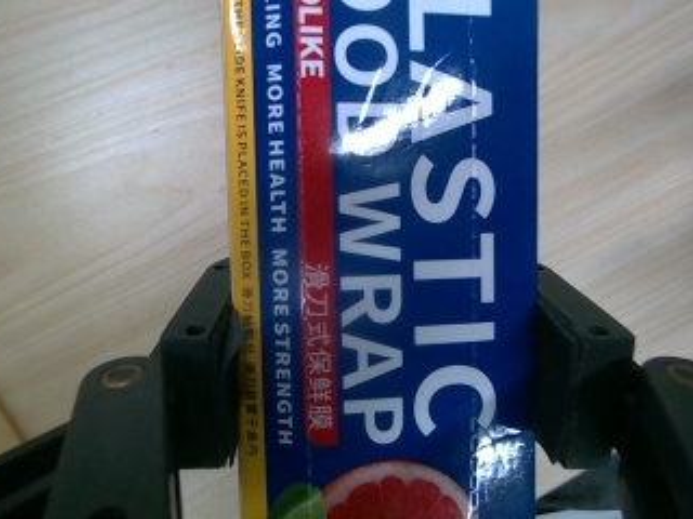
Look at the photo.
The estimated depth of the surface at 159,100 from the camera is 7.5 inches.
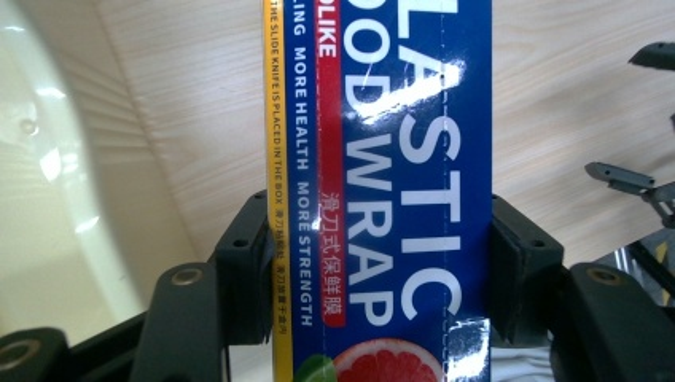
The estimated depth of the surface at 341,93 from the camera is 3.1 inches.
